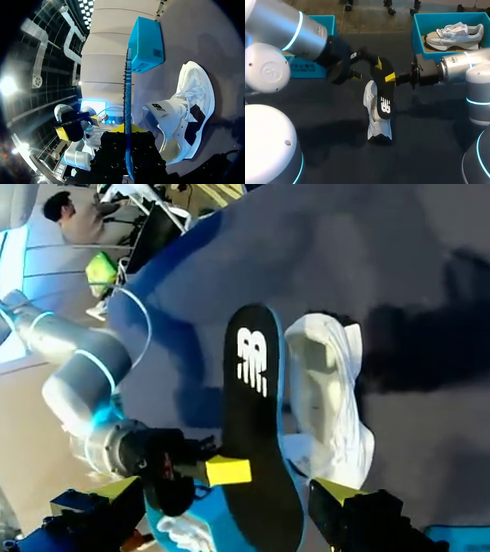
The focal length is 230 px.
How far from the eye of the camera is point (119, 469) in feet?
0.882

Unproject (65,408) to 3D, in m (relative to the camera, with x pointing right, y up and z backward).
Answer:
(-0.272, -0.056, -0.274)

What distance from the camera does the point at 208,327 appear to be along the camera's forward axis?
1.647 ft

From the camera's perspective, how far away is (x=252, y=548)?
0.483 meters

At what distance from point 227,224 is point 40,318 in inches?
17.07

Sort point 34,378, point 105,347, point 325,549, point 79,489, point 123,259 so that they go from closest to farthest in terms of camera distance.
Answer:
point 105,347, point 325,549, point 123,259, point 34,378, point 79,489

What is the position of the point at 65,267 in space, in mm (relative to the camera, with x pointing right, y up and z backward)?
(-1489, 914, -1418)

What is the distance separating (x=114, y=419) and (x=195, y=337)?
0.268 meters

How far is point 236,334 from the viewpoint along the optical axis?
209 millimetres

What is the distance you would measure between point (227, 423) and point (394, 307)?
0.274 meters

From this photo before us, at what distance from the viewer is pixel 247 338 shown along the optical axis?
20.2 cm

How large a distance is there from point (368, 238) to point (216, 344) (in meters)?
0.361

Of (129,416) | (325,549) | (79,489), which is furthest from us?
(79,489)

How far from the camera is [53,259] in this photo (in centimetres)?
123.9

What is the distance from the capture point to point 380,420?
30.5 centimetres

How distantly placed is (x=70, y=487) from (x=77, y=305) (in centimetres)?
185.6

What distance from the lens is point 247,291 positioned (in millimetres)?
425

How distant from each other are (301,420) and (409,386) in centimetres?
17.1

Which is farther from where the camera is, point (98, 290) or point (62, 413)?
point (98, 290)

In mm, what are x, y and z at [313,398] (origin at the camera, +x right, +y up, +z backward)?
(98, -42, -322)

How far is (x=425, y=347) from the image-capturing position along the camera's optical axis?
9.88 inches

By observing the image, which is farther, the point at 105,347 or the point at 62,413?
the point at 105,347

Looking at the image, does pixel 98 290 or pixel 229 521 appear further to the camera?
pixel 98 290
